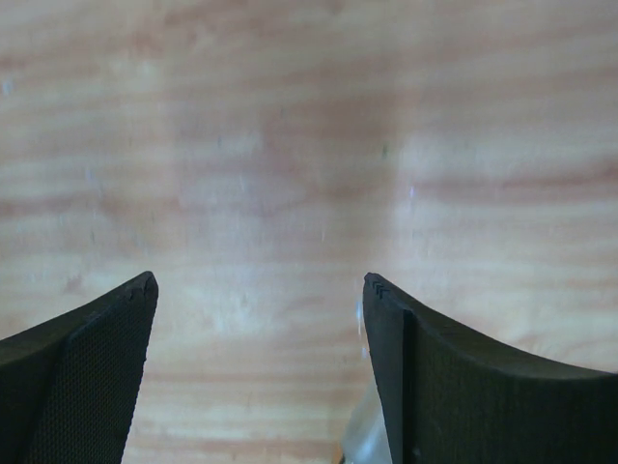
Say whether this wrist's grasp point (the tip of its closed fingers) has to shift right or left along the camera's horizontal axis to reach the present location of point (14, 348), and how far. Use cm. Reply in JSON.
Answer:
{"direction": "left", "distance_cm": 4.0}

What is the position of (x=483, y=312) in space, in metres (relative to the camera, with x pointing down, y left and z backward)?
(0.051, -0.109, -0.269)

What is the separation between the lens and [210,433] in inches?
12.69

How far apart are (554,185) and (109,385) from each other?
0.25 meters

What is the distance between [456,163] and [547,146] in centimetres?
4.9

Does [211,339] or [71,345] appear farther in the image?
[211,339]

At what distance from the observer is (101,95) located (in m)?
0.27

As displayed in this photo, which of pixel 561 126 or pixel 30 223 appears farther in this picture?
pixel 30 223

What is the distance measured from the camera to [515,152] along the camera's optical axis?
0.797ft

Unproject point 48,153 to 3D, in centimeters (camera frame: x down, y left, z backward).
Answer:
(-5.6, 18.5, -28.0)

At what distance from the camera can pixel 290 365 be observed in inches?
11.70

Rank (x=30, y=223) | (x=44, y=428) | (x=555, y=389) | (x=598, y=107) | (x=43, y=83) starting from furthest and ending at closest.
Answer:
(x=30, y=223), (x=43, y=83), (x=598, y=107), (x=44, y=428), (x=555, y=389)

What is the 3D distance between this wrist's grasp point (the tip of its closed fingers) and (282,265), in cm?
13.0

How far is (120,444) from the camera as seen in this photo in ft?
0.36

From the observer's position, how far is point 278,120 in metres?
0.26

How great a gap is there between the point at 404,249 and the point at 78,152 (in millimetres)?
230

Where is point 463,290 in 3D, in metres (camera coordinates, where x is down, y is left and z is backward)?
(0.036, -0.095, -0.267)

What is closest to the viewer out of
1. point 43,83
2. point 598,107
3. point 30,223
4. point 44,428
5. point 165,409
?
point 44,428

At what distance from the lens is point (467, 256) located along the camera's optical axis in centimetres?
26.2

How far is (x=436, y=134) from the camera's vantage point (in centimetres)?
24.6

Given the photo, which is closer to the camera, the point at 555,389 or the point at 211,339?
the point at 555,389

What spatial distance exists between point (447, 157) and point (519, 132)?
0.04 m

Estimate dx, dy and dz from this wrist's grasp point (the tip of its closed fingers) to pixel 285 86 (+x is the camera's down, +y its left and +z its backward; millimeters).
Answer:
(-106, -3, -101)

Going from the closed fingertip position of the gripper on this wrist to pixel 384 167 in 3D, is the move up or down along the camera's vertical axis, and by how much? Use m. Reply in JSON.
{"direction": "up", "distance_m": 0.057}

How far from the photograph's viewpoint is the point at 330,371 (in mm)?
294

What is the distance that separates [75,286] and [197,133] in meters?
0.16
